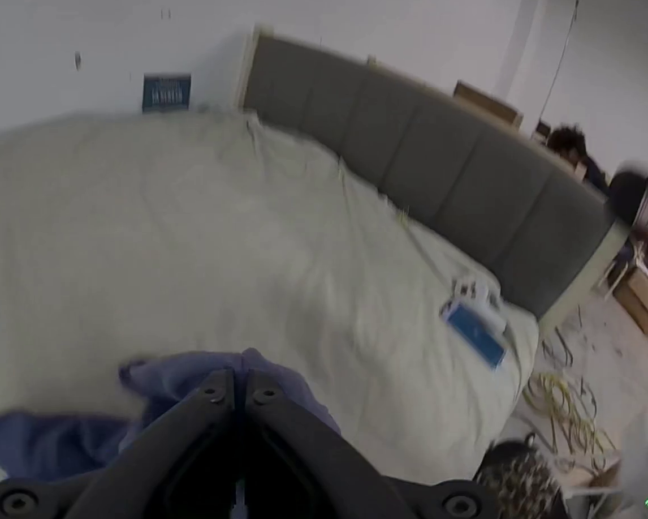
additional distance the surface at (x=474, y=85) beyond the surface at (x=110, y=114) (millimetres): 2038
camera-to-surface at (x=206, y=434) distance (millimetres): 72
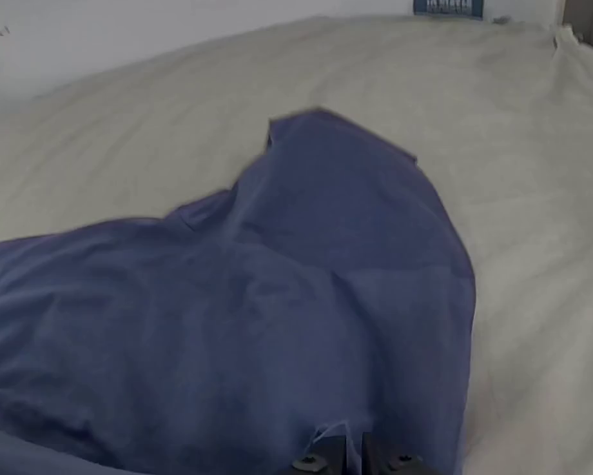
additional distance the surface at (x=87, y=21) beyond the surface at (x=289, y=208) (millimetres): 605
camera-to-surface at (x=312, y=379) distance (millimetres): 163
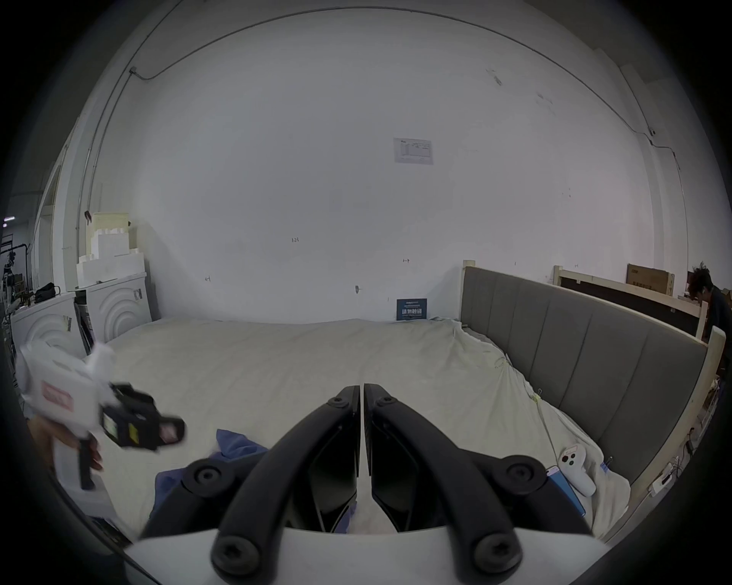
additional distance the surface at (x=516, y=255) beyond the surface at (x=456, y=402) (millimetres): 684
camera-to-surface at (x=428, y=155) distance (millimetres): 1051
